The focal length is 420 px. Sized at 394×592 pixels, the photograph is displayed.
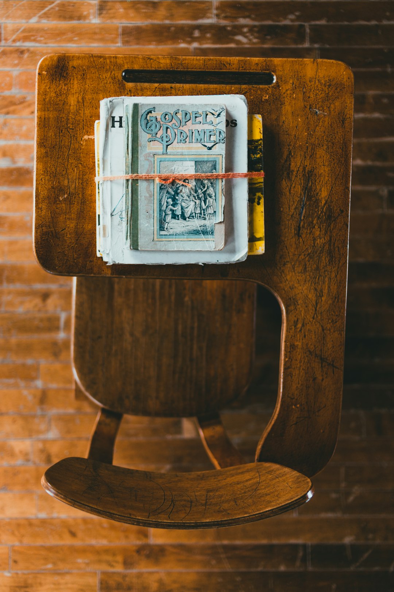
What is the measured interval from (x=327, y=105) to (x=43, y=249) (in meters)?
0.57

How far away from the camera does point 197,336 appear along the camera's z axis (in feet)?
3.40

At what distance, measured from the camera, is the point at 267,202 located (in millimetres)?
751

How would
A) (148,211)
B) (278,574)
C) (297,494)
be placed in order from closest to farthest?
(297,494) → (148,211) → (278,574)

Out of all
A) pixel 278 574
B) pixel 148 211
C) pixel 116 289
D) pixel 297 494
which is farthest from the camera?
pixel 278 574

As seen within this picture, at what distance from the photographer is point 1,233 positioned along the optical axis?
1.31 m

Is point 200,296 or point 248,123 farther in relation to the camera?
point 200,296

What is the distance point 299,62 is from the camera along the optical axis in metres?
0.75

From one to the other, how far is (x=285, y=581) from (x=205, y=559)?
0.26m

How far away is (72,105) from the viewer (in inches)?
28.9

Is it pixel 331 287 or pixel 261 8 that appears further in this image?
pixel 261 8

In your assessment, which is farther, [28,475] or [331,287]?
[28,475]

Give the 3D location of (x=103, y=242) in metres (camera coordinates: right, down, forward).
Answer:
(-0.16, -0.09, 0.71)

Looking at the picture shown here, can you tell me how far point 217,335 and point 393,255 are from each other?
691 millimetres

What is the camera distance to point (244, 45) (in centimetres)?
131

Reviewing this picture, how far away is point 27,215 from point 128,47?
614mm

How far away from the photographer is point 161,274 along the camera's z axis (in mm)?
747

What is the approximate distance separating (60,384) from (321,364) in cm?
88

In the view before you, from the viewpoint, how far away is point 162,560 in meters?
1.30

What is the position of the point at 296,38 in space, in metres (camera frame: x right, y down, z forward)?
(0.31, -0.81, 1.32)

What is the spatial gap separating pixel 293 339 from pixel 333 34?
1.10 metres

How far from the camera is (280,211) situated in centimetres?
75

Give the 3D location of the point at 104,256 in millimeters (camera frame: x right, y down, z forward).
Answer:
(-157, -66, 707)
